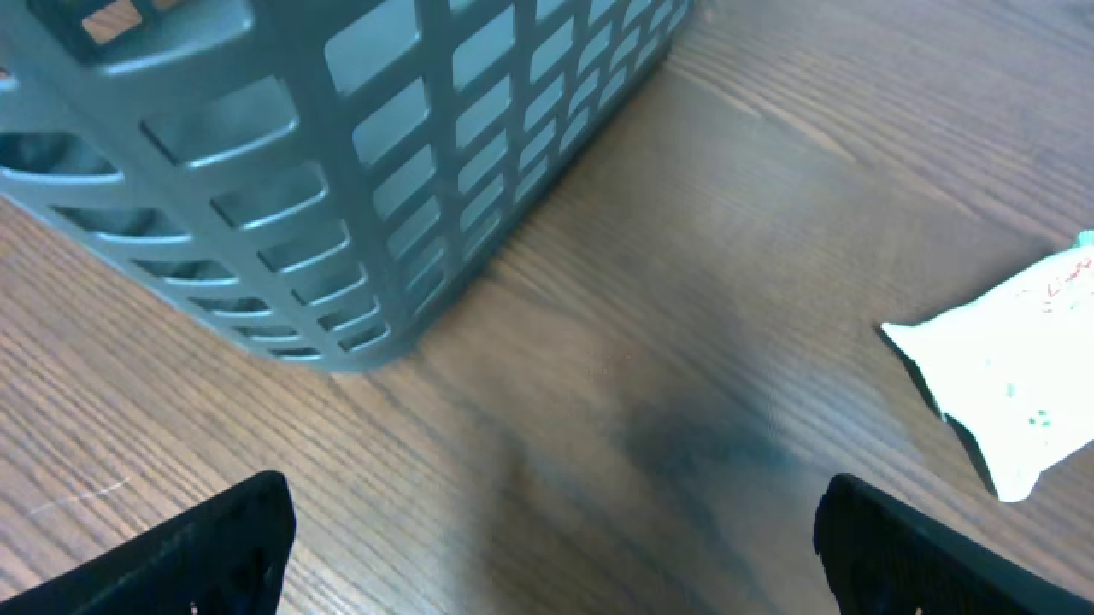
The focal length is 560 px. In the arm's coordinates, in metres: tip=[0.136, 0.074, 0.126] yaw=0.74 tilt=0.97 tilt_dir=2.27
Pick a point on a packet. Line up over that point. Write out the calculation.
Packet: pixel (1000, 351)
Going straight down, the gripper lands at: (529, 570)
Error right in the image ~ 0.206 m
Error up in the image ~ 0.087 m
Image right, in the arm's axes = (cos(yaw), sin(yaw)) = (cos(0.74), sin(0.74)) = (0.738, 0.674)
Image up, in the arm's axes = (-sin(yaw), cos(yaw)) = (-0.674, 0.738)
Move = error right * image right + error up * image up = 0.206 * (0.738, 0.674) + 0.087 * (-0.674, 0.738) = (0.093, 0.203) m
New position = tip + move = (0.136, 0.074) + (0.093, 0.203) = (0.229, 0.277) m
Distance to move = sqrt(0.093**2 + 0.203**2) = 0.223 m
Lined up before the move (within 0.02 m)? 0.223 >= 0.02, so no
